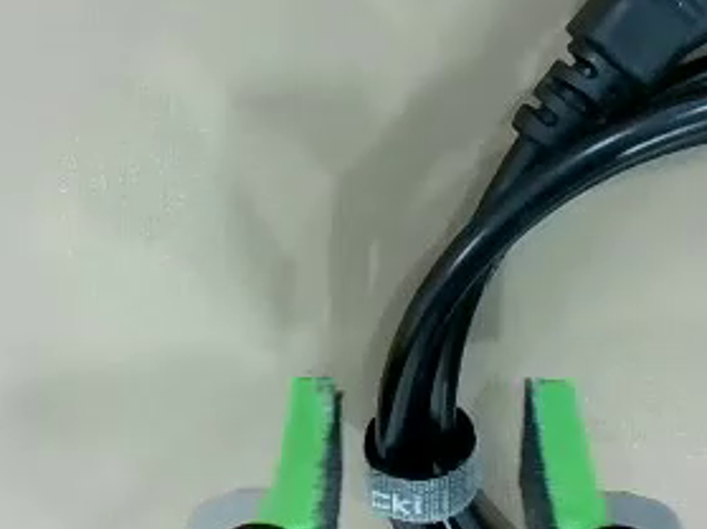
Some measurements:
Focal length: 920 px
measured depth of pixel (629, 97): 0.134 m
pixel (143, 122) camera range: 0.154 m
distance pixel (348, 87) to pixel (226, 406): 0.069 m
deeper of pixel (186, 466) and pixel (348, 87): Pixel (186, 466)
